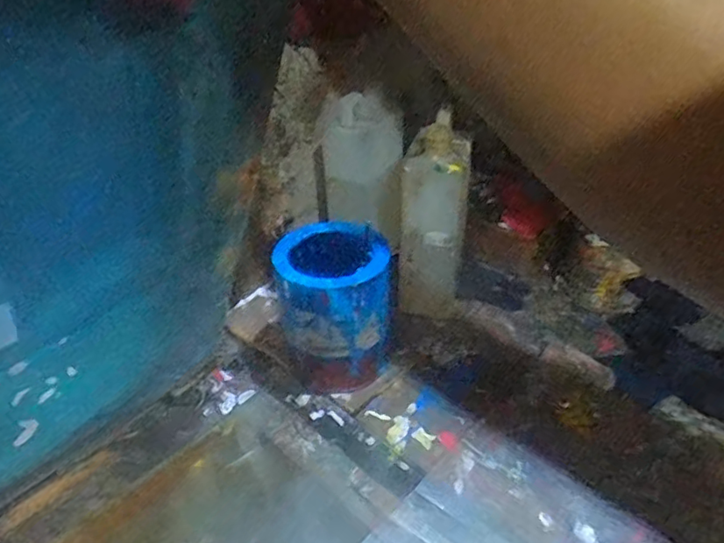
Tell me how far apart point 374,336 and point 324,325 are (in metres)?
0.058

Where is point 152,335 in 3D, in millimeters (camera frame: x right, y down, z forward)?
(-150, 46, 416)

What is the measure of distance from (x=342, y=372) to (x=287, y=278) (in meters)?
0.133

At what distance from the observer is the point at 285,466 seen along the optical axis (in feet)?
1.741

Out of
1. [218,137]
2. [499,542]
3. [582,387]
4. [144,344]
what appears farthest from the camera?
[582,387]

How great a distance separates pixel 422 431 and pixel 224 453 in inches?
7.44

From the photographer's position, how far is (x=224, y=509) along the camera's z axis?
0.499 meters

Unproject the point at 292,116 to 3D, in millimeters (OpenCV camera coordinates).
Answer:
(-84, -188, 702)

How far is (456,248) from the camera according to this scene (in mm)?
610

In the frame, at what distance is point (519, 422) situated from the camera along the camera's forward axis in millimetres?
564

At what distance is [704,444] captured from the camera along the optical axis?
1.751 feet

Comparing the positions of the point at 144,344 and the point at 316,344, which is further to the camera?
the point at 316,344

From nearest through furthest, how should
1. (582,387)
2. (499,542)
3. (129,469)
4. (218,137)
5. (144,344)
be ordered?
(218,137)
(144,344)
(499,542)
(129,469)
(582,387)

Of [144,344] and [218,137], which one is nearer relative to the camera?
[218,137]

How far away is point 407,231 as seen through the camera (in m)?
0.616

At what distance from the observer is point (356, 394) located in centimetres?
58.7

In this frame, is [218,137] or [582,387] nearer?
[218,137]

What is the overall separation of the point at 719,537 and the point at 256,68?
499mm

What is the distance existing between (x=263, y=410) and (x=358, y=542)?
0.170 m

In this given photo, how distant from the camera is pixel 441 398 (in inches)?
23.10

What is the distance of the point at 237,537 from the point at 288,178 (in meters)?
0.424

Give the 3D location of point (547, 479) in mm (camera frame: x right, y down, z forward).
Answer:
(165, 185, 518)

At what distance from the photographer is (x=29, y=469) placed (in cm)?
44.4
